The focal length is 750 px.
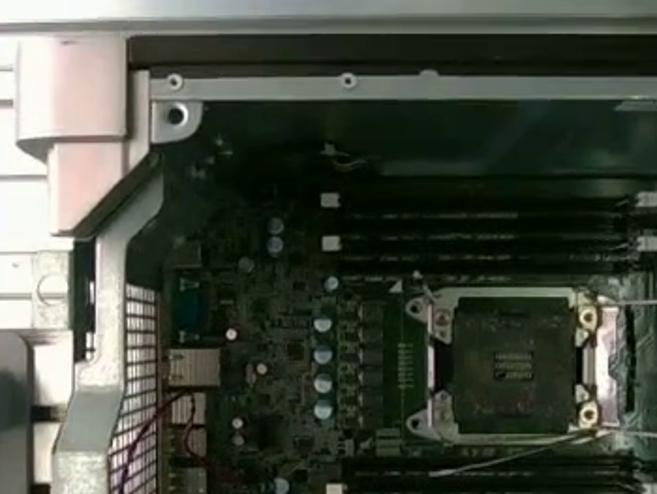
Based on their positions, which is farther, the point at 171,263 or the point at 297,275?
the point at 297,275

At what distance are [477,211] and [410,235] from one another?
3.5 cm

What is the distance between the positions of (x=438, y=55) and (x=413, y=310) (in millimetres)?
163

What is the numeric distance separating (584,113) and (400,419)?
6.92 inches

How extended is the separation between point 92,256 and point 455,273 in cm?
18.6

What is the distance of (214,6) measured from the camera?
0.400 m

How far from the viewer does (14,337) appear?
0.376m

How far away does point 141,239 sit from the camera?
9.26 inches

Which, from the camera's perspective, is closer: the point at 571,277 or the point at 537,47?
the point at 537,47

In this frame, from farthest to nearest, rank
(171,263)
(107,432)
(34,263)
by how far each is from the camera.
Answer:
(34,263) → (171,263) → (107,432)

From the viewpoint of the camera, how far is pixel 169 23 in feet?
1.312

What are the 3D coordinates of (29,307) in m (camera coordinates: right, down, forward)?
(-0.154, 0.031, 0.383)

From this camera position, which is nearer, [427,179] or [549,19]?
[427,179]

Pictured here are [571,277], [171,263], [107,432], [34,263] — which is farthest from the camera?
[34,263]

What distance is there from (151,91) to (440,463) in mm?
222

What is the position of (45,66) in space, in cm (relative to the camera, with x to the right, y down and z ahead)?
(-8.1, -5.1, 21.9)

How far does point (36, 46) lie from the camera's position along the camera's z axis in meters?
0.221

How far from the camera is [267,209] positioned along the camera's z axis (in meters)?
0.363

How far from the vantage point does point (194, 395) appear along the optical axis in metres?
0.327

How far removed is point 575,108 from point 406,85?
0.053 m

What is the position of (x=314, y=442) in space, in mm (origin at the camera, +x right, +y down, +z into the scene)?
(-7, 94, 350)

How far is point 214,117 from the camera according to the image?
231mm

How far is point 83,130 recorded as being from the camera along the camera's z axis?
0.710 ft
